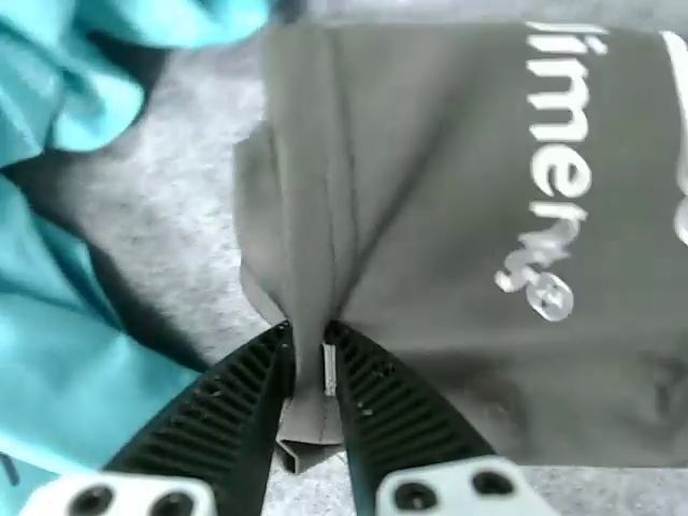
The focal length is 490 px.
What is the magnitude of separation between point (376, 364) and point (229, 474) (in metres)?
0.041

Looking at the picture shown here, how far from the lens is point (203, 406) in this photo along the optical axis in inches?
3.73

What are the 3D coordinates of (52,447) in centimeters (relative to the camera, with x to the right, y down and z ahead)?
(-7.0, 4.9, 12.3)

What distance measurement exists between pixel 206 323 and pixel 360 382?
0.084 m

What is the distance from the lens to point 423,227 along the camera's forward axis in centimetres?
13.4

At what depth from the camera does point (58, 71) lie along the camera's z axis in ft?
0.409

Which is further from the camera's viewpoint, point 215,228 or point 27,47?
point 215,228

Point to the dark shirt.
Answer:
(452, 215)

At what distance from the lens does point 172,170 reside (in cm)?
14.7

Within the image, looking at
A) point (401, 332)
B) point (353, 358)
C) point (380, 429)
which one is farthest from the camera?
point (401, 332)

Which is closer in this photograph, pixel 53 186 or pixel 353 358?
pixel 353 358

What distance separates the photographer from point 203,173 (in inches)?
5.79

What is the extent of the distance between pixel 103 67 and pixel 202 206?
4.6 centimetres

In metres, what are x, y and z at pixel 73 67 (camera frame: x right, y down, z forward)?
(-0.065, -0.046, 0.123)

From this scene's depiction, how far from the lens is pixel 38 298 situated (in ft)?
0.436

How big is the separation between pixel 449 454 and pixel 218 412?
43 millimetres

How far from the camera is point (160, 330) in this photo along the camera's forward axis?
172 mm

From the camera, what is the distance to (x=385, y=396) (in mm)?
98
